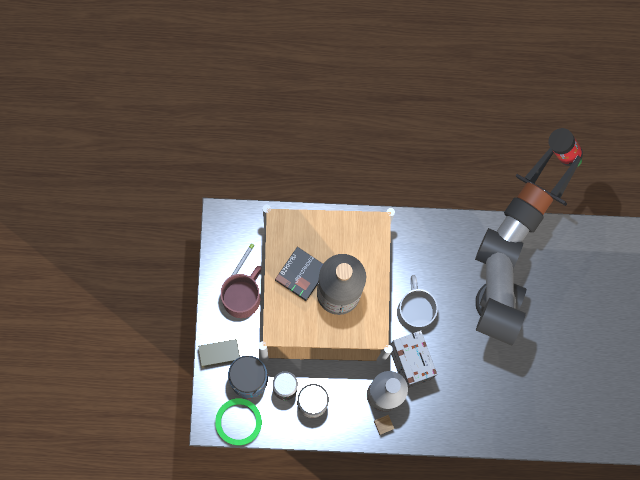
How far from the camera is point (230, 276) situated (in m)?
3.360

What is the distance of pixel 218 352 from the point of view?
339.6cm

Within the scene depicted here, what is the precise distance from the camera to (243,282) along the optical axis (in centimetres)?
346.6

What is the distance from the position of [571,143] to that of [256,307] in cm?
75.6

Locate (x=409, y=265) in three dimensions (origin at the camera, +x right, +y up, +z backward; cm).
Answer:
(19.7, -5.6, -348.3)

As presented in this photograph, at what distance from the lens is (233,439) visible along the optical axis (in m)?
3.391

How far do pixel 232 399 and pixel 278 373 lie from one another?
0.502ft

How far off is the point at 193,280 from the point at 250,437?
944 millimetres

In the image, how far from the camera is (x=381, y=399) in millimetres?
3227

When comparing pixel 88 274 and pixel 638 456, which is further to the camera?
pixel 88 274

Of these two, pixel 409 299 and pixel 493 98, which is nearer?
pixel 409 299

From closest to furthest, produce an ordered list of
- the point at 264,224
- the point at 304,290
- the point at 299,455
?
1. the point at 304,290
2. the point at 264,224
3. the point at 299,455

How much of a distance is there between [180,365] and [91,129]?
2.265ft

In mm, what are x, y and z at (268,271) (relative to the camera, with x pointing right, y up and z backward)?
(-103, -63, -3182)

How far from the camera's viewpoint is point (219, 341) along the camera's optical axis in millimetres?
3448

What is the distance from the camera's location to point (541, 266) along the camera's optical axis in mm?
3489

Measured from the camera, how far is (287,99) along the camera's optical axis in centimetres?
434.7
